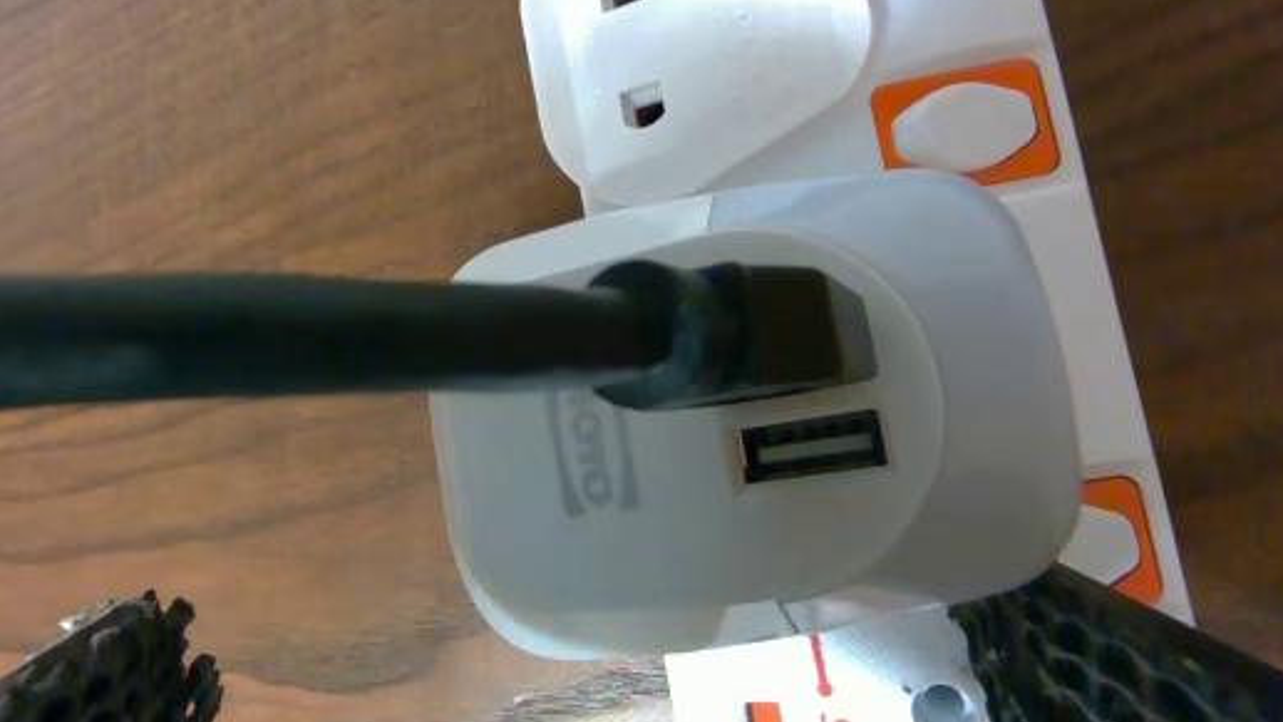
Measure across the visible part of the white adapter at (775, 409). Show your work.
Real size: about 6.4 cm
Edge pixels: (441, 466), (1060, 362)
Size in the image = sqrt((1060 - 441)^2 + (466 - 362)^2) = 628 px
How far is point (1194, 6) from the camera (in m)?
0.11
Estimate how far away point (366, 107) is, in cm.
17.0
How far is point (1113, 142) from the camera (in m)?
0.12
